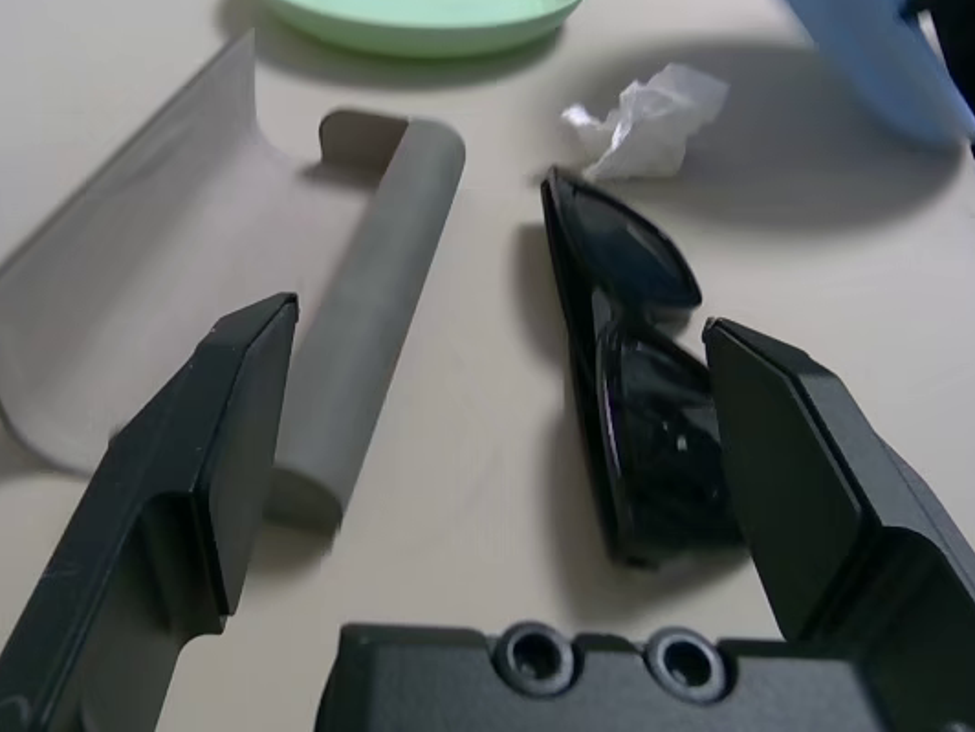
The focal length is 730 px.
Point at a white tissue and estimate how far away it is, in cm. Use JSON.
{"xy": [660, 112], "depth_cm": 27.5}
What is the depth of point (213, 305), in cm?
23.0
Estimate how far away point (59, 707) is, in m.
0.058
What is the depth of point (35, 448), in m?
0.189
